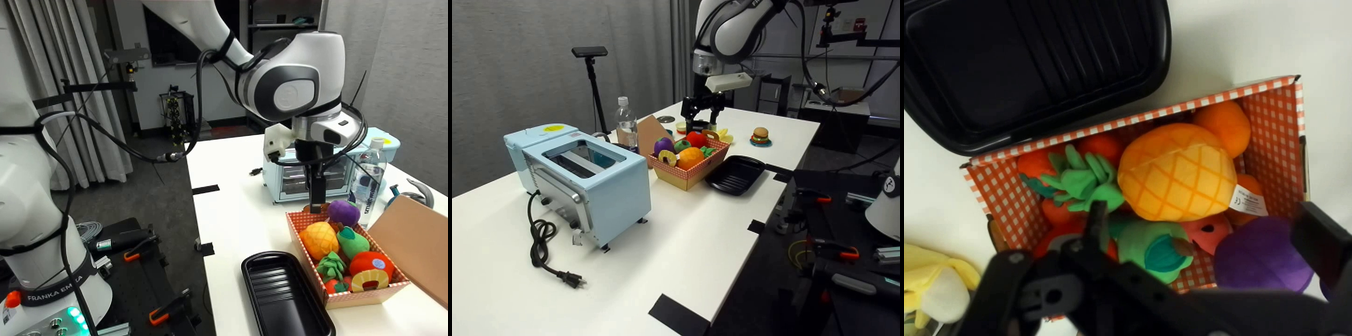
How far does the banana plush @ column 920, row 280 lie from the point of view of this shot, in millimeters?
379 millimeters

Is point column 1216, row 61 more remote from the camera than the red-checked box @ column 1130, row 122? (yes/no)
yes

depth check: point column 937, row 107 vs point column 1325, row 267, which is farther
point column 937, row 107

Is point column 983, row 21 in excess of 200 millimeters from the lens? (yes/no)
yes

